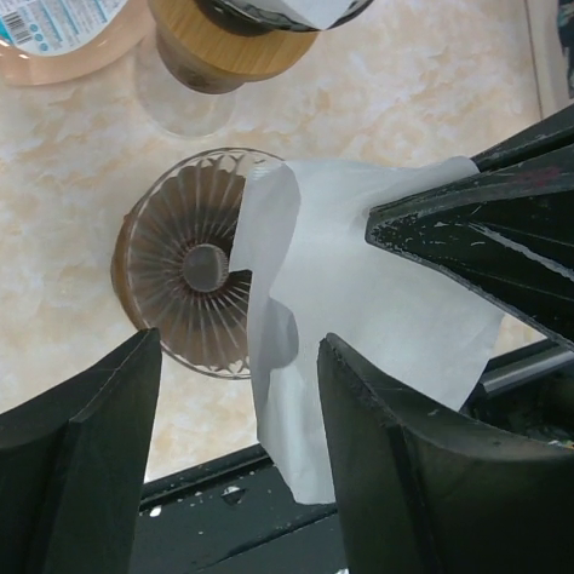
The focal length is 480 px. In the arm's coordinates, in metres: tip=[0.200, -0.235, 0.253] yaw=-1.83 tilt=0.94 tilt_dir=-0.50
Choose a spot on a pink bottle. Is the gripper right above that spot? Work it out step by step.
Pink bottle: at (40, 38)
Spot straight below the gripper: (146, 318)
Error right in the image ≈ -0.077 m
Error up in the image ≈ 0.186 m
Image right, in the arm's axes = (cos(yaw), sin(yaw)) = (cos(-1.83), sin(-1.83)) = (-0.256, -0.967)
Image up, in the arm's axes = (-sin(yaw), cos(yaw)) = (0.967, -0.256)
Move = error right × image right + error up × image up = -0.077 × (-0.256, -0.967) + 0.186 × (0.967, -0.256) = (0.200, 0.027) m
Target = tip + move = (0.200, -0.235) + (0.200, 0.027) = (0.400, -0.208) m
Length of the move = √(0.200² + 0.027²) = 0.202 m
Lined up (within 0.02 m)? 0.202 ≥ 0.02, so no
